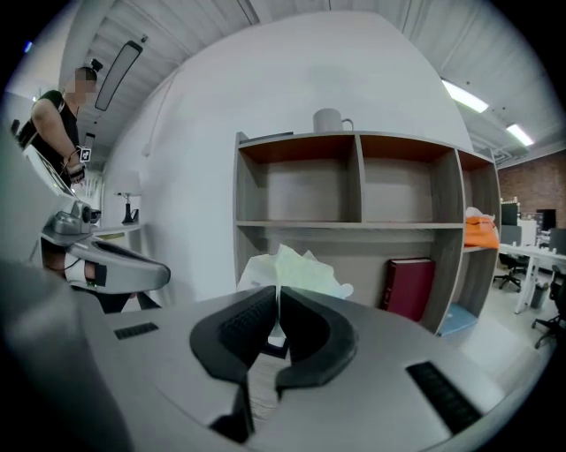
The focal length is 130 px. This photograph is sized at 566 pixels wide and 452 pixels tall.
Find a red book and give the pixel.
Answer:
(409, 287)

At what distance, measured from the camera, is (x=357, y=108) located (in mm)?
348

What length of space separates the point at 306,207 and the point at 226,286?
1.530 ft

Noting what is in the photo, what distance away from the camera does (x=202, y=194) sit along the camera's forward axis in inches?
20.97

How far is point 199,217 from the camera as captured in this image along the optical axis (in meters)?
0.544

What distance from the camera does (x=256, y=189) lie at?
443 mm

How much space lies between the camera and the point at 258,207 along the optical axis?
0.462m

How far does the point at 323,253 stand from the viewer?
411 millimetres

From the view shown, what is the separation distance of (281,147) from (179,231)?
64.4 centimetres

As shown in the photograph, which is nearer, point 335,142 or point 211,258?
point 335,142

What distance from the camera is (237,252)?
34.9 cm

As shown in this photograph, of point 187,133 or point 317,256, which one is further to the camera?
point 187,133

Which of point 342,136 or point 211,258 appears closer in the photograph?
point 342,136

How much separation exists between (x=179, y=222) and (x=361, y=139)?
809 mm

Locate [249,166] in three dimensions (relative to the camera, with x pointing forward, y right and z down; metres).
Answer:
(0.399, -0.104, -0.183)

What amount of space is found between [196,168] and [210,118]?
0.267 m

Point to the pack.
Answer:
[297, 267]

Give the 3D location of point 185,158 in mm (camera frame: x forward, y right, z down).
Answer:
(564, -506, -340)

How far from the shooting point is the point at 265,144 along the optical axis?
0.318 meters
